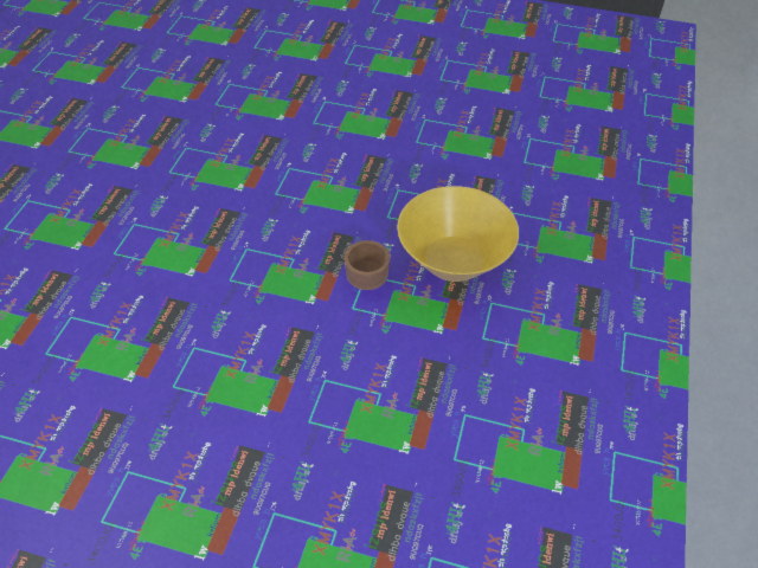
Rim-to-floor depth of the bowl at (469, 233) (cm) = 5.3 cm
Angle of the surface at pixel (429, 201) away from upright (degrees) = 31°
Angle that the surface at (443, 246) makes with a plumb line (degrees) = 90°
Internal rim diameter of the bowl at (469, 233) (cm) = 13.8 cm
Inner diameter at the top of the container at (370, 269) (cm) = 4.5 cm
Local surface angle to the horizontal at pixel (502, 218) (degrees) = 59°
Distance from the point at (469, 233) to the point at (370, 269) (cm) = 13.5 cm
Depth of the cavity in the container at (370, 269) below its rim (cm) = 2.7 cm
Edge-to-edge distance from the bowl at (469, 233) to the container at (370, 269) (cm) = 2.2 cm
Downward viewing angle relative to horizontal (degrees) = 51°
